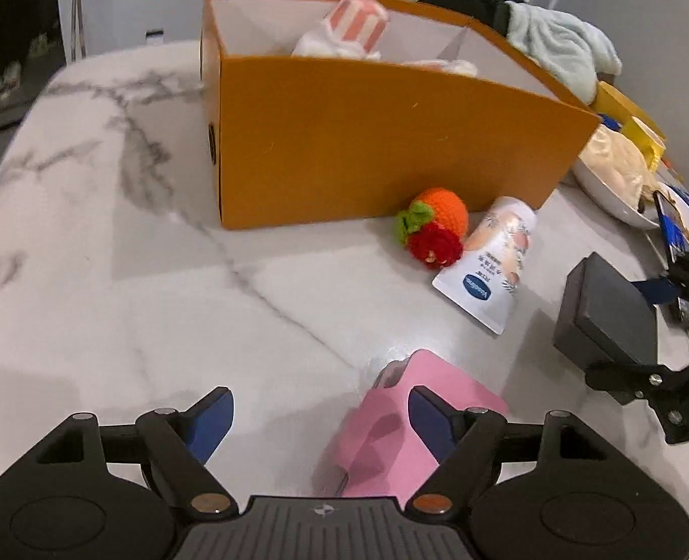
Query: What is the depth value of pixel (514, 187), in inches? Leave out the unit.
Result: 11.2
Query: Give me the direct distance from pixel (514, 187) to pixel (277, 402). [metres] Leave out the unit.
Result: 0.248
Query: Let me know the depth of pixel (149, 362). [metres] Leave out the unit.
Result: 0.173
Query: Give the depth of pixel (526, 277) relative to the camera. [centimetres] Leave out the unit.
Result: 27.2
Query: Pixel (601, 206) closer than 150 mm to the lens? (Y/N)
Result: N
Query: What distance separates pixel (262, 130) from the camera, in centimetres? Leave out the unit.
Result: 17.7
